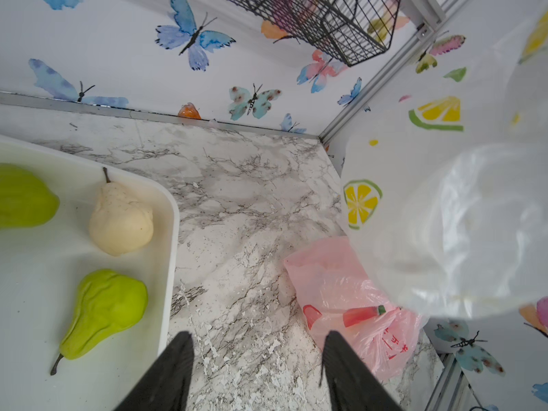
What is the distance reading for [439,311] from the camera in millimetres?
176

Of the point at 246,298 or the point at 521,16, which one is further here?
the point at 521,16

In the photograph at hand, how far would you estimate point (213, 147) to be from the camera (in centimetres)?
50.8

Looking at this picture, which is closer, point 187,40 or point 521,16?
point 187,40

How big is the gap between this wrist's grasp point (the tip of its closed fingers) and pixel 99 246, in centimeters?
26.6

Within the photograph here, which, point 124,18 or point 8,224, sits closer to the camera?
point 8,224

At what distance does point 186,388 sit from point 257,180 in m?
0.476

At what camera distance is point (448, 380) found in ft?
1.996

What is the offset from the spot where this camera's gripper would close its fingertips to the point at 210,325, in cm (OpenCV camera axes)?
(-8.7, 11.4, 23.6)

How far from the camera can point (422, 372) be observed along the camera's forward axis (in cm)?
56.8

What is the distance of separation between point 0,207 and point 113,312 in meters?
0.155

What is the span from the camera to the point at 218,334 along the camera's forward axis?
331 millimetres

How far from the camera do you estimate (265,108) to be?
2.070 ft

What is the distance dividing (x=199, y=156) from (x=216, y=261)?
0.212 metres

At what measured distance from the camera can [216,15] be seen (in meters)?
0.387

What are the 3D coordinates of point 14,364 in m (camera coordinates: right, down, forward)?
(-0.254, 0.145, 0.200)

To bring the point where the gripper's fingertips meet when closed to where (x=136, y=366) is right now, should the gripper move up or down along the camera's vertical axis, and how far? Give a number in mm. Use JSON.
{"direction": "down", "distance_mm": 126}

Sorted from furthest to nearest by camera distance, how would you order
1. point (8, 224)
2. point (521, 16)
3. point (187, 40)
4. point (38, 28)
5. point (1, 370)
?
point (521, 16) > point (187, 40) > point (38, 28) > point (8, 224) > point (1, 370)

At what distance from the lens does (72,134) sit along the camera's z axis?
33.7 cm

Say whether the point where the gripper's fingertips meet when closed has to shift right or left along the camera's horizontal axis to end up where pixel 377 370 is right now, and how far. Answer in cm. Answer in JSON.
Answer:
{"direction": "right", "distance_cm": 16.8}

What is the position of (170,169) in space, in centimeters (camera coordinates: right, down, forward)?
(-19.4, -6.2, 41.4)

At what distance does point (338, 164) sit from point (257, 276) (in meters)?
0.587

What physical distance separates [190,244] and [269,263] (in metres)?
0.158

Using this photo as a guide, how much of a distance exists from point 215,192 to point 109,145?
195 mm

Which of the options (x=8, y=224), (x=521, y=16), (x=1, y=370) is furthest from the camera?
(x=521, y=16)

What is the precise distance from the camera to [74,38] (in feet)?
1.034

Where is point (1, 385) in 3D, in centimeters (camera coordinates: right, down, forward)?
(-25.4, 15.7, 19.0)
